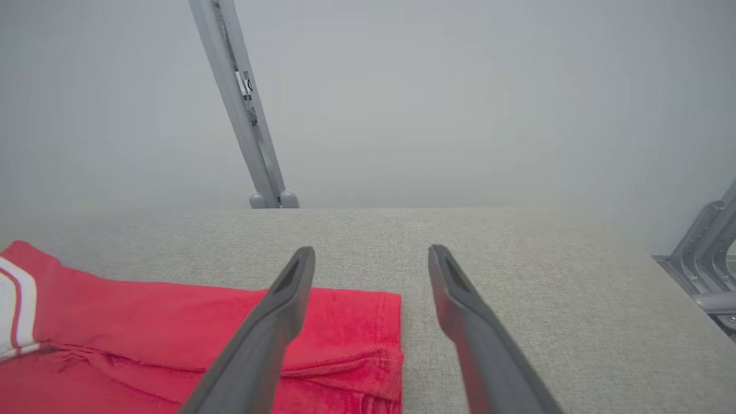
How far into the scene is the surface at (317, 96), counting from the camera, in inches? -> 21.4 inches
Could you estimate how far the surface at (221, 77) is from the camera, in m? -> 0.539 metres
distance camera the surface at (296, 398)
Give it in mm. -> 164 millimetres
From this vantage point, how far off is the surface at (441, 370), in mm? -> 192 millimetres
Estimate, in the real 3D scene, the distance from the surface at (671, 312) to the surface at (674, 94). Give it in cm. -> 46.4 centimetres
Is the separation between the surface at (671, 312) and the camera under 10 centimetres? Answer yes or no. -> no
